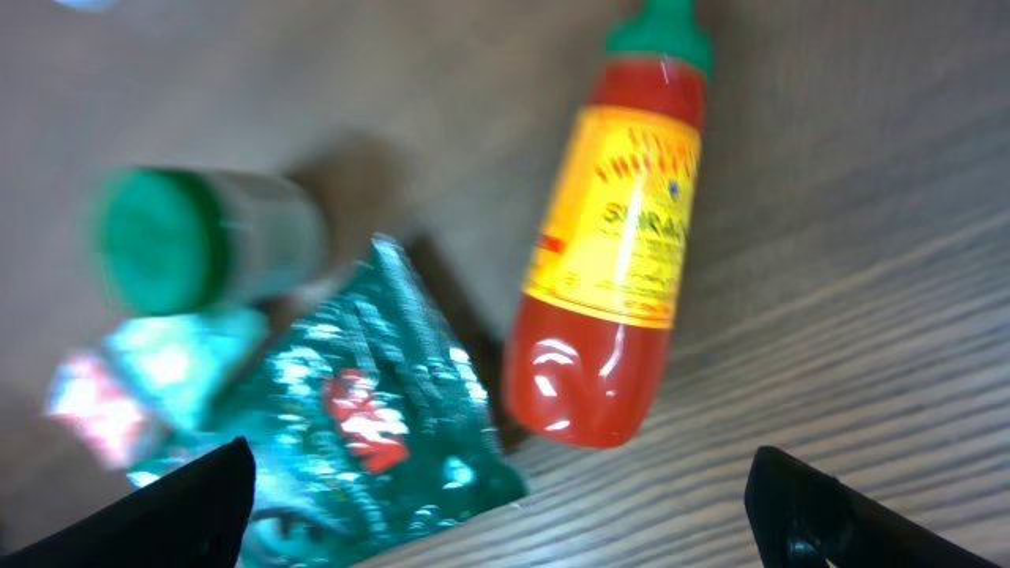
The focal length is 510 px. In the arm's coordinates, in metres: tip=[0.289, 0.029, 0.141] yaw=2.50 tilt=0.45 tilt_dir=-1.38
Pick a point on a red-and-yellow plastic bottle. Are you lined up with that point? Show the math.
Red-and-yellow plastic bottle: at (597, 308)
Where the gripper would land: (593, 345)
Offset right in the image ~ 0.001 m
Offset up in the image ~ 0.014 m
Image right, in the arm's axes = (cos(yaw), sin(yaw)) = (cos(2.50), sin(2.50)) = (-0.801, 0.598)
Image up, in the arm's axes = (-sin(yaw), cos(yaw)) = (-0.598, -0.801)
Move = offset right * image right + offset up * image up = 0.001 * (-0.801, 0.598) + 0.014 * (-0.598, -0.801) = (-0.009, -0.011) m
Target = tip + move = (0.289, 0.029) + (-0.009, -0.011) = (0.280, 0.018) m
Distance to move = sqrt((-0.009)**2 + (-0.011)**2) = 0.014 m
Lined up (within 0.02 m)? 0.014 < 0.02, so yes
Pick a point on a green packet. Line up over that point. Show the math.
Green packet: at (359, 412)
Where the gripper would land: (593, 345)
Offset right in the image ~ -0.129 m
Offset up in the image ~ -0.058 m
Image right, in the arm's axes = (cos(yaw), sin(yaw)) = (cos(2.50), sin(2.50)) = (-0.801, 0.598)
Image up, in the arm's axes = (-sin(yaw), cos(yaw)) = (-0.598, -0.801)
Move = offset right * image right + offset up * image up = -0.129 * (-0.801, 0.598) + (-0.058) * (-0.598, -0.801) = (0.138, -0.031) m
Target = tip + move = (0.289, 0.029) + (0.138, -0.031) = (0.427, -0.002) m
Distance to move = sqrt(0.138**2 + (-0.031)**2) = 0.141 m
Lined up before moving (within 0.02 m)? 0.141 >= 0.02, so no
